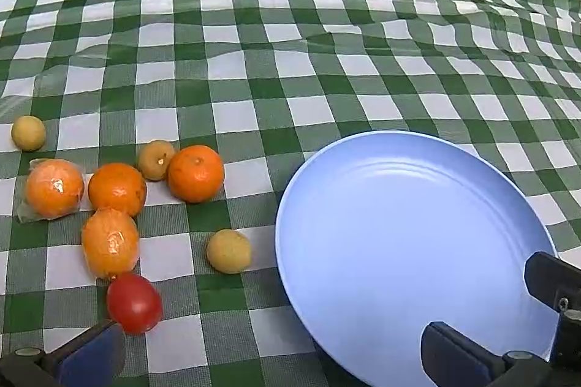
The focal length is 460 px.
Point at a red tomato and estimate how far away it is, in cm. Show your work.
Position in the image: (134, 303)
Opposite edges: (111, 281), (155, 325)
Span in the image = √((155 - 111)² + (325 - 281)²) = 62 px
Actual span ≈ 3.3 cm
Distance = focal length × actual span / span in the image = 460 × 3.3 / 62 = 24.5 cm
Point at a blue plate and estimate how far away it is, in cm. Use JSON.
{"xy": [412, 248], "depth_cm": 29.1}
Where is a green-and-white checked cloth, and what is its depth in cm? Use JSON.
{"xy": [350, 64], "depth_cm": 40.0}
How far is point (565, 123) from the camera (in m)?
0.401
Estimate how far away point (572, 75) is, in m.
0.469
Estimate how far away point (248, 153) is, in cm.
33.0
